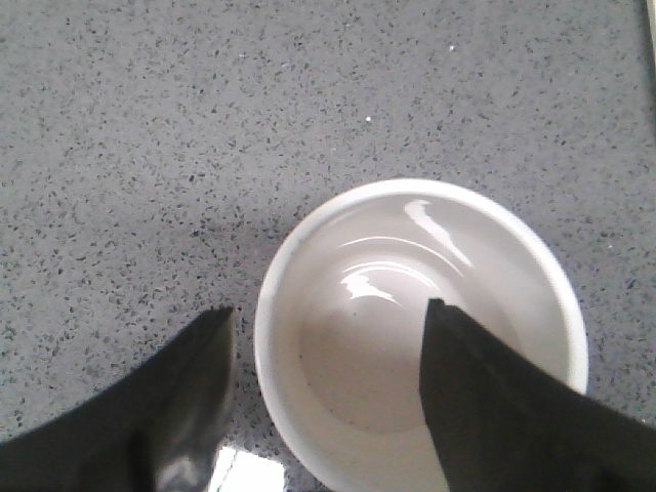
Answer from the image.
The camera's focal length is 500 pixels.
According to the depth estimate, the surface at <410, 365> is 22 centimeters from the camera.
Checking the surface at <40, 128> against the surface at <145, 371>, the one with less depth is the surface at <145, 371>.
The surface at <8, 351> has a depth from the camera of 22 centimeters.
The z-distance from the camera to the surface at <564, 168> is 25 centimeters.
